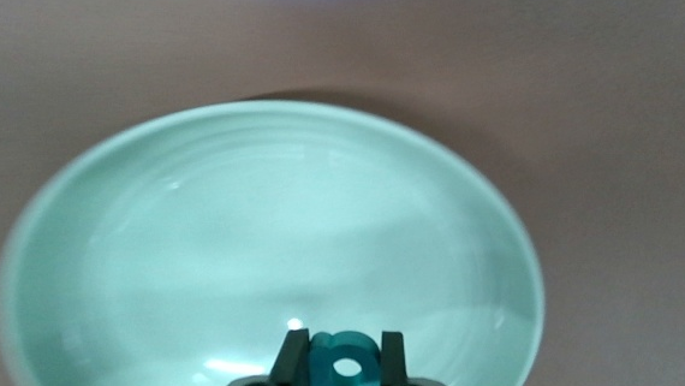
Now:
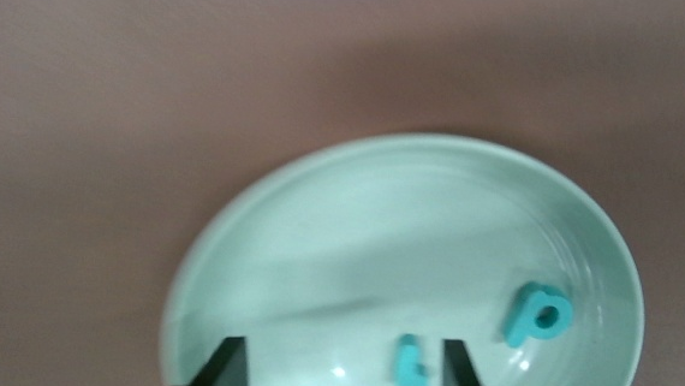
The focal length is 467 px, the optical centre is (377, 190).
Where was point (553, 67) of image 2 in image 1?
[459, 23]
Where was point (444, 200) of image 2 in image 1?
[326, 170]
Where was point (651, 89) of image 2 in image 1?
[574, 57]
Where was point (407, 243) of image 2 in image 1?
[286, 216]
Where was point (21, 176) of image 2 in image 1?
out of view
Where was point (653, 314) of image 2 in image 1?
[560, 303]
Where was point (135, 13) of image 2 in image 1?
out of view
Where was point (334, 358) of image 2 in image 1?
[210, 333]
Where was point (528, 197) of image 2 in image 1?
[421, 174]
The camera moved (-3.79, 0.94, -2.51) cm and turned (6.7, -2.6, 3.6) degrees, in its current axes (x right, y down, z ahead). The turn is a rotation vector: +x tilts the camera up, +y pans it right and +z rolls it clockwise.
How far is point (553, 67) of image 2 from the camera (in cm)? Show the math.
In image 1: (459, 23)
Lens distortion: small
With the camera's turn undone = (459, 23) rotated by (-6.7, 2.6, -3.6) degrees = (469, 76)
Disparity in x = 469 − 553 = -84 px
Pixels from centre = 469 − 377 = 92 px
Depth = (focal length × move right − pixels from centre × move ahead) ÷ disparity = (467 × (-3.79) − 92 × (-2.51)) ÷ (-84) = (-1769.93 − (-230.92)) ÷ (-84) = -1539.01 ÷ (-84) = 18.3 cm
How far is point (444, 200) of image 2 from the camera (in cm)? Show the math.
In image 1: (326, 170)
Lens distortion: small
With the camera's turn undone = (326, 170) rotated by (-6.7, 2.6, -3.6) degrees = (348, 227)
Disparity in x = 348 − 444 = -96 px
Pixels from centre = 348 − 377 = -29 px
Depth = (focal length × move right − pixels from centre × move ahead) ÷ disparity = (467 × (-3.79) − (-29) × (-2.51)) ÷ (-96) = (-1769.93 − 72.79) ÷ (-96) = -1842.72 ÷ (-96) = 19.2 cm
